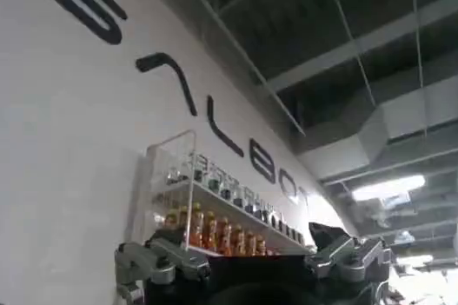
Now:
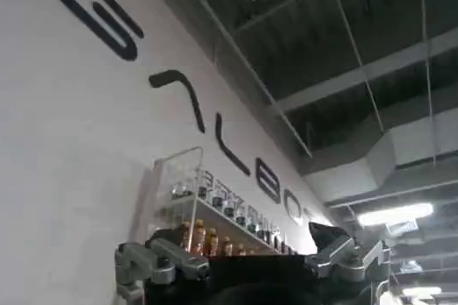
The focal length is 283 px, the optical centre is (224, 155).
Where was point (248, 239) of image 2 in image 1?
[246, 219]
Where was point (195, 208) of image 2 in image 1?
[191, 192]
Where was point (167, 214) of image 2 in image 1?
[163, 199]
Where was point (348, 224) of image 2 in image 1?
[343, 200]
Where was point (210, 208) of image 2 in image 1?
[207, 191]
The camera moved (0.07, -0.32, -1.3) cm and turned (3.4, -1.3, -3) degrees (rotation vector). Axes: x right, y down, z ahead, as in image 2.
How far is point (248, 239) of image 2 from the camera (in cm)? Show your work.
In image 1: (246, 219)
Lens distortion: small
With the camera's turn undone = (246, 219) rotated by (-3.4, 1.3, 3) degrees = (249, 238)
Parallax in x = 249 − 248 = 1 px, too small to triangulate
Estimated depth ≈ 157.6 cm
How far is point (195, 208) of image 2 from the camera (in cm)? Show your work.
In image 1: (191, 192)
Lens distortion: small
With the camera's turn undone = (191, 192) rotated by (-3.4, 1.3, 3) degrees = (195, 207)
Parallax in y = 207 − 208 = -1 px, too small to triangulate
Estimated depth ≈ 119.8 cm
